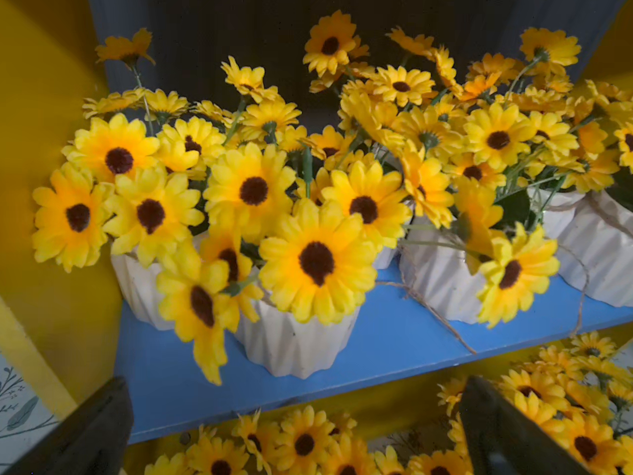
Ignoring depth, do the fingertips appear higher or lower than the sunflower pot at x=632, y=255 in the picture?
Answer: lower
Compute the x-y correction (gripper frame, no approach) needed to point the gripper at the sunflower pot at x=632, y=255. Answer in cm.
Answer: right 27.8; down 7.4
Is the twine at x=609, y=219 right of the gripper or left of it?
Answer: right
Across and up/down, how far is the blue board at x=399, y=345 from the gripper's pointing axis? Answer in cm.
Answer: right 8.0; down 11.8
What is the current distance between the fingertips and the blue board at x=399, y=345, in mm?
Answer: 186
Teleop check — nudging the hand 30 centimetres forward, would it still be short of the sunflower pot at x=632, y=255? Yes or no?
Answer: no
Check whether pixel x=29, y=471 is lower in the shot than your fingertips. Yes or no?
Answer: yes
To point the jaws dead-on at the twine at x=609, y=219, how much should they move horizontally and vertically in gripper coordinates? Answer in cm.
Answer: right 26.7; down 5.3
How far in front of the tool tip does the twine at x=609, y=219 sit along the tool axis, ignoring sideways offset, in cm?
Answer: 18.5
